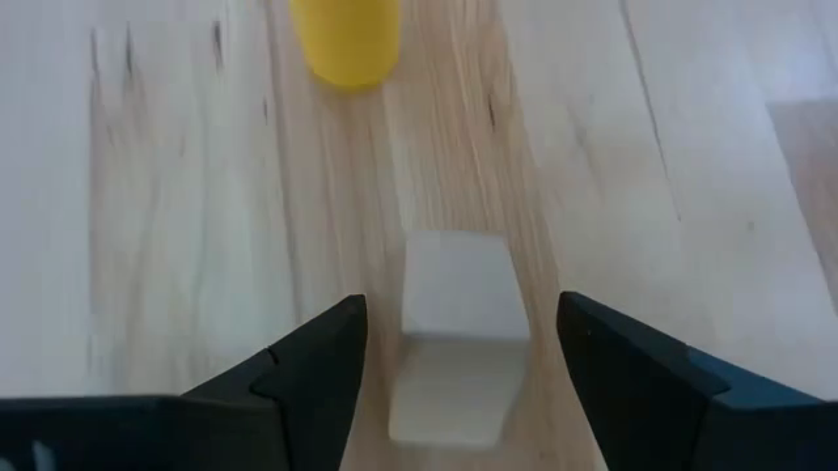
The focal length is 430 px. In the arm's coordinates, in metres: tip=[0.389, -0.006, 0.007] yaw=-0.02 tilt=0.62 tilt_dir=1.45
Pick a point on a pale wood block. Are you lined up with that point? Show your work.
Pale wood block: at (451, 332)
Spot straight below the gripper: (459, 316)
Error right in the picture ~ -0.002 m
Error up in the picture ~ -0.004 m
Picture right, in the arm's axes = (cos(yaw), sin(yaw)) = (cos(-0.02), sin(-0.02)) = (1.000, -0.020)
Picture up, in the arm's axes = (-sin(yaw), cos(yaw)) = (0.020, 1.000)
Move = error right * picture right + error up * picture up = -0.002 * (1.000, -0.020) + (-0.004) * (0.020, 1.000) = (-0.002, -0.004) m
New position = tip + move = (0.389, -0.006) + (-0.002, -0.004) = (0.387, -0.010) m
Distance to move = sqrt((-0.002)**2 + (-0.004)**2) = 0.004 m
Lined up (within 0.02 m)? 0.004 < 0.02, so yes
